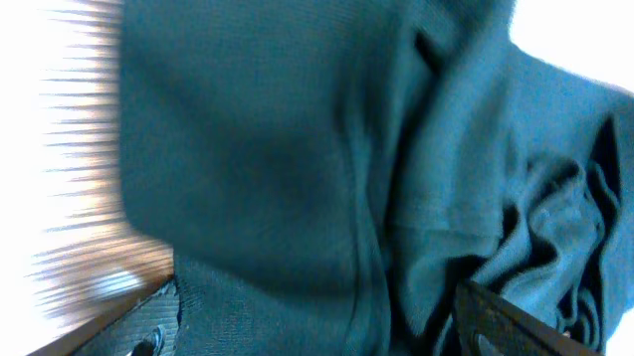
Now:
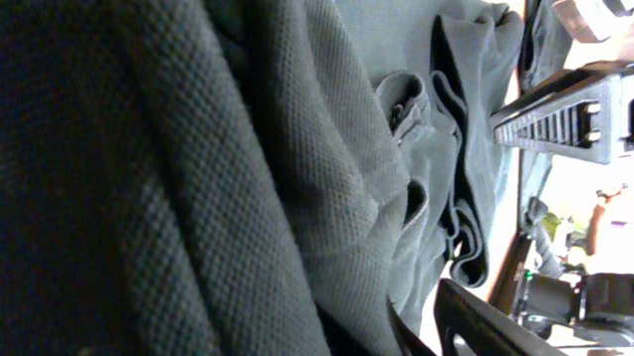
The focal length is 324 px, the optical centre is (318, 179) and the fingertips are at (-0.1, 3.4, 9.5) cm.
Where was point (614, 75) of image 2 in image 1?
out of view
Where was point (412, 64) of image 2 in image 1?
[574, 151]
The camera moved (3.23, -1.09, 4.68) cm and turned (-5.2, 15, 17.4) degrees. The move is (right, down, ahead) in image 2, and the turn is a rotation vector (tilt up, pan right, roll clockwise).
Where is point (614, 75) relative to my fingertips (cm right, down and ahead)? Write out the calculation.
In image 1: out of view, so can't triangulate
Depth ≈ 21.2 cm
Right of the camera ≈ 19.7 cm
Down from the camera ≈ -7.0 cm
Offset = (right, down, depth) − fingertips = (19.7, -7.0, 21.2) − (-0.1, 3.4, 9.5) = (19.8, -10.4, 11.7) cm
Would closing now pinch that exact spot? no
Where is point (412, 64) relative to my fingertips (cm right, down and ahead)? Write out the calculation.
In image 1: (574, 151)
Lens distortion: small, but the shift is too small to rely on once the turn is undone
Depth ≈ 18.8 cm
Right of the camera = (x − centre x) × depth ÷ focal length = (412 − 318) × 18.8 ÷ 324 = 5.5 cm
Down from the camera = (y − centre y) × depth ÷ focal length = (64 − 179) × 18.8 ÷ 324 = -6.7 cm
Offset = (right, down, depth) − fingertips = (5.5, -6.7, 18.8) − (-0.1, 3.4, 9.5) = (5.6, -10.1, 9.3) cm
Would closing now pinch that exact spot? no
